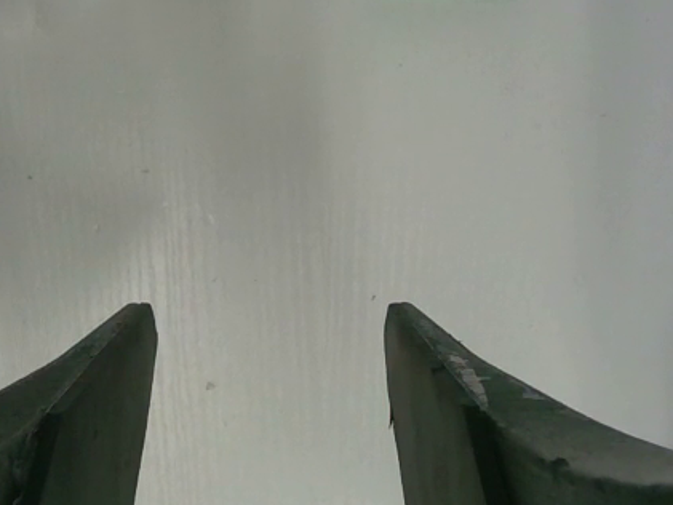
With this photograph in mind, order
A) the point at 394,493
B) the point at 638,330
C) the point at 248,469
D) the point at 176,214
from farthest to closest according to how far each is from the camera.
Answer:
the point at 638,330 > the point at 394,493 > the point at 248,469 > the point at 176,214

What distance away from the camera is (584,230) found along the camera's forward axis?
31.9 cm

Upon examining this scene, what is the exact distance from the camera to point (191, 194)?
0.218 m

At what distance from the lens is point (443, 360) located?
110 mm

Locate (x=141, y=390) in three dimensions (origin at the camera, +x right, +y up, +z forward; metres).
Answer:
(-0.037, -0.026, 0.130)

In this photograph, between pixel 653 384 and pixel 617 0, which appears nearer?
pixel 617 0

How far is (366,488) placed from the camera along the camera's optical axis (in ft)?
0.919

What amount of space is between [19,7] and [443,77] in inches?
5.93

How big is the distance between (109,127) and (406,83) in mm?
111

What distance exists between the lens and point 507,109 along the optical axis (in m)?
0.282

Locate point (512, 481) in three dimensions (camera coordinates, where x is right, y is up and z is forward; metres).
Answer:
(0.018, -0.023, 0.073)

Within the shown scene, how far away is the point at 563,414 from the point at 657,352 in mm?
306

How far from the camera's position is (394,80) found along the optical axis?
251 millimetres

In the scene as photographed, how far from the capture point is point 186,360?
228 millimetres

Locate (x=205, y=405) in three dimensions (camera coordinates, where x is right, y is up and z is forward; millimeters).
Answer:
(-45, -52, 235)

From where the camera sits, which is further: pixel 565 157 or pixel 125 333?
pixel 565 157

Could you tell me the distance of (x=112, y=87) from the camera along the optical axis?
0.199m

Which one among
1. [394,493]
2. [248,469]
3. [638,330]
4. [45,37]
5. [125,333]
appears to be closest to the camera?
[125,333]

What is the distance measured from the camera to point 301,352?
252 millimetres

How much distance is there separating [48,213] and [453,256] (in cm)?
15.6

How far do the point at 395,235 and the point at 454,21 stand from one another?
83mm

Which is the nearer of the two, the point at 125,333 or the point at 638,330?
the point at 125,333
